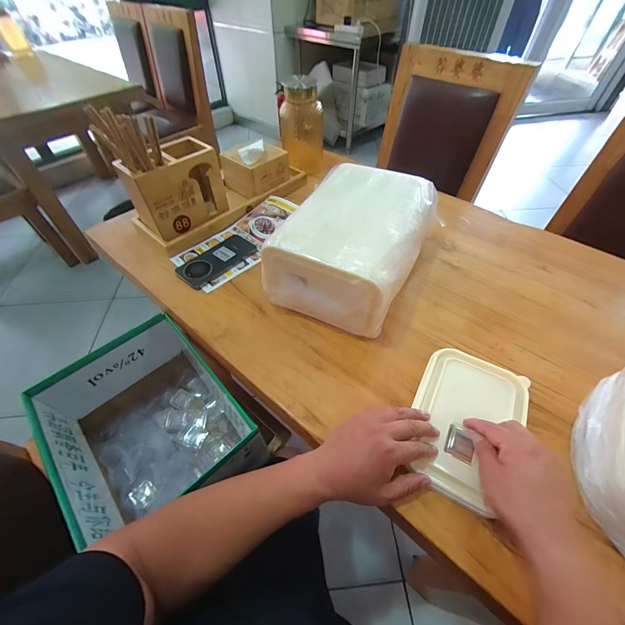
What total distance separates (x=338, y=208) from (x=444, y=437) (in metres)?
0.372

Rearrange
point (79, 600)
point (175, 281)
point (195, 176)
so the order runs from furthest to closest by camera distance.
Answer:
point (195, 176)
point (175, 281)
point (79, 600)

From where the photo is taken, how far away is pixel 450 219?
703mm

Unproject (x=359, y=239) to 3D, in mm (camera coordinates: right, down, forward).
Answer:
(71, -111, 448)

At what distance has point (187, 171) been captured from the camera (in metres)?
0.574

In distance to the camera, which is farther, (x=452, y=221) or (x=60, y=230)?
(x=60, y=230)

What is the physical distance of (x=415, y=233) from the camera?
18.54 inches

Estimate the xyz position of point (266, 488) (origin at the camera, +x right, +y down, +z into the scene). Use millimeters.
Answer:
(-50, 192, 324)

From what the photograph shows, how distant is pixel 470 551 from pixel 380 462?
134 mm

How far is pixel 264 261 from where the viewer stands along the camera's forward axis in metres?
0.460

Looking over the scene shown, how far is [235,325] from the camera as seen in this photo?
19.98 inches

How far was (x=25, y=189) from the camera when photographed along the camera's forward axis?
1.257 meters

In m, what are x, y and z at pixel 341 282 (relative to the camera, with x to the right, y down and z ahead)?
(0.040, -0.042, 0.415)

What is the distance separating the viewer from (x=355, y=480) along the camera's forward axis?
0.320 meters

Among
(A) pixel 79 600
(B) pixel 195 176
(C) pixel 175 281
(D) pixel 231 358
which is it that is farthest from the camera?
(B) pixel 195 176

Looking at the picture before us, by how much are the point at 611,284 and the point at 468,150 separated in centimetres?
80.5

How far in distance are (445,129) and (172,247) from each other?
3.597ft

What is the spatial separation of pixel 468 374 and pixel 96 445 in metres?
0.693

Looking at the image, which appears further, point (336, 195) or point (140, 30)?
point (140, 30)

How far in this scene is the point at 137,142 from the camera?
49.6 centimetres

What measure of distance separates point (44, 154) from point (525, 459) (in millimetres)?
2866

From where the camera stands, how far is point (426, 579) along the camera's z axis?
2.810 feet

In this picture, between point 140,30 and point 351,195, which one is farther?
point 140,30
